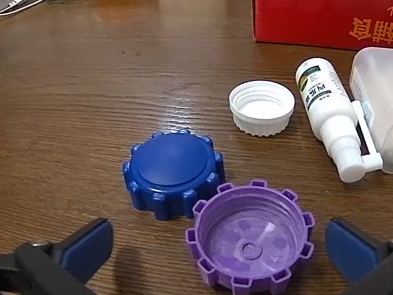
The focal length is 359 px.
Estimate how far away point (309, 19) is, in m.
0.292
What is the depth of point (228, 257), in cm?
15.3
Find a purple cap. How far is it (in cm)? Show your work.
Location: (250, 241)
Endpoints: (194, 218), (306, 260)
Apparent size = √((306 − 194)² + (260 − 218)²) = 120 px
True size ≈ 5.0 cm
Depth = focal length × true size / apparent size = 359 × 5.0 / 120 = 15.0 cm
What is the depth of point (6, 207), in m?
0.182
